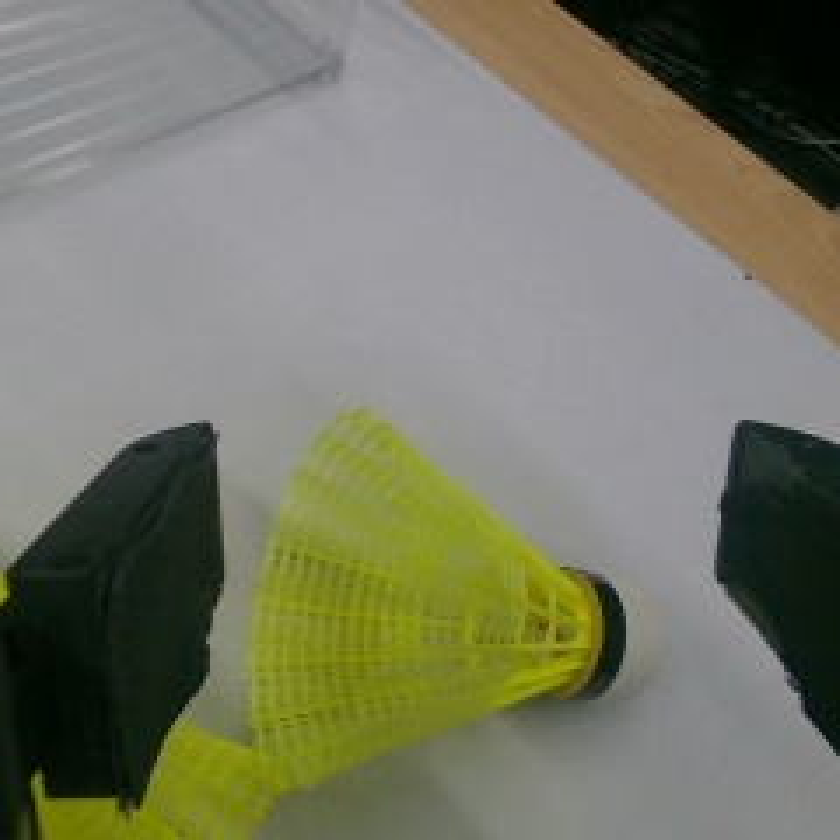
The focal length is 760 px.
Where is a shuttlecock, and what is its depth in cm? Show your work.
Location: (425, 624)
Opposite edges: (336, 772), (504, 526)
Apparent size = √((504 - 336)² + (772 - 526)²) = 298 px
Real size ≈ 5.5 cm
Distance = focal length × real size / apparent size = 760 × 5.5 / 298 = 14.0 cm
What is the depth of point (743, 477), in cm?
9.3
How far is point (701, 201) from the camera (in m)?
0.298
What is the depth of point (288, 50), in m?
0.254
